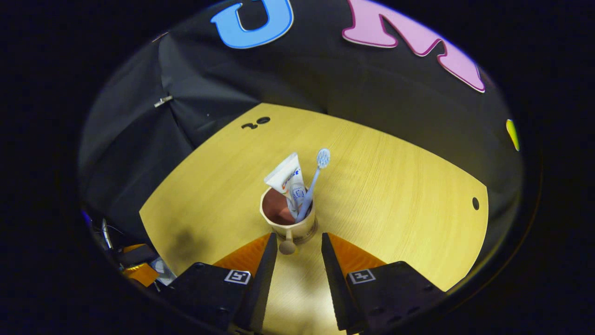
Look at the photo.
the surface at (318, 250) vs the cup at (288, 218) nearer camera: the surface at (318, 250)
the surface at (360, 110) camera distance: 39.6 centimetres
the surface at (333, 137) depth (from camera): 42.5 centimetres
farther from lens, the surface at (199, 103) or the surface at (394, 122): the surface at (199, 103)
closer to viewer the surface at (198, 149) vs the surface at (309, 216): the surface at (309, 216)
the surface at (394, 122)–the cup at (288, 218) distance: 41.7 centimetres
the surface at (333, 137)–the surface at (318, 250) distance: 34.2 centimetres
